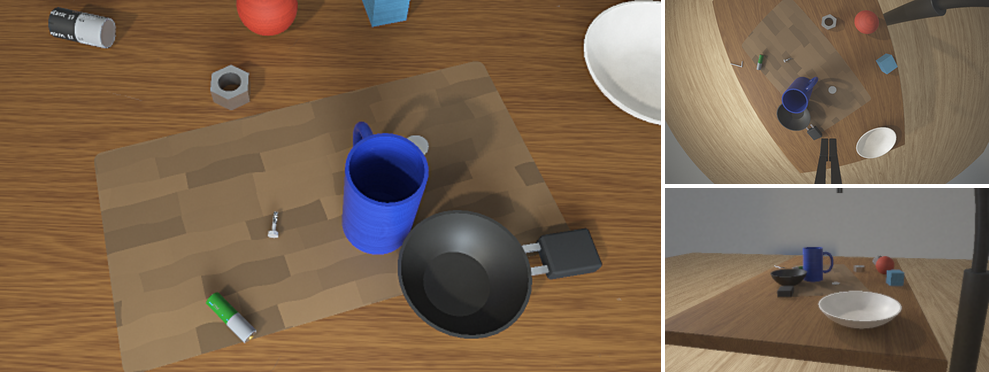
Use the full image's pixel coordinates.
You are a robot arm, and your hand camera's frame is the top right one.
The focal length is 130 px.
Say the depth of the mug at [796, 97]. ~39.5cm
Is the distance from the camera to the plug at [814, 132] smaller than the distance from the camera to the ball at [866, 22]? True or false? False
How far away does the bowl at [793, 118] sit from the point where this was shot? ~44.9cm
